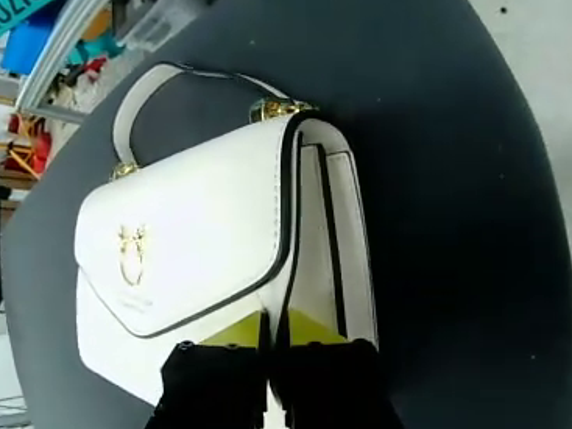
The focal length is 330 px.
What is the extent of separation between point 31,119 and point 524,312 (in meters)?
3.991

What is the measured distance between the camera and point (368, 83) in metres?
0.151

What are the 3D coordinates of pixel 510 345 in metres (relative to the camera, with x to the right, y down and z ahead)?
(0.095, 0.058, 0.109)

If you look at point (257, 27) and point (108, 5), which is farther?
point (108, 5)

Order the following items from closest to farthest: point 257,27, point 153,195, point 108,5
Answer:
1. point 153,195
2. point 257,27
3. point 108,5

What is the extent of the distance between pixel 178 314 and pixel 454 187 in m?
0.135

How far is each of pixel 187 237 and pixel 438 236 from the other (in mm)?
107

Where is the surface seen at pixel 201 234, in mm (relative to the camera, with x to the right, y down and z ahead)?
(-33, 8, 129)

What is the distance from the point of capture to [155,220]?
15.1 centimetres

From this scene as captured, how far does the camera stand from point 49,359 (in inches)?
16.63

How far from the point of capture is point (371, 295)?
0.435ft

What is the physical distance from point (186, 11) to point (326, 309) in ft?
3.995

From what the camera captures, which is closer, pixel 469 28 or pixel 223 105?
pixel 469 28

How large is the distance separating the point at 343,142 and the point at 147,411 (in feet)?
0.919

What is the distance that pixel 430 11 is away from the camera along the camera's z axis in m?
0.131

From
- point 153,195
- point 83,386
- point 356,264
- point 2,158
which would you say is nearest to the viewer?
point 356,264

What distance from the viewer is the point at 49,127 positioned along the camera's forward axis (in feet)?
8.911

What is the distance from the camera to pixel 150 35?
1.021 meters

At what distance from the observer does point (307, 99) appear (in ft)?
0.558

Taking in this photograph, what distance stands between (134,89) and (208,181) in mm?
194

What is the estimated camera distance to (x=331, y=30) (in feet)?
0.535

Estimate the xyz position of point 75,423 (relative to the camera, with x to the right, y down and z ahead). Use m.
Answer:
(-0.328, 0.346, 0.370)

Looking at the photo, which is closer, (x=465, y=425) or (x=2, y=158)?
(x=465, y=425)
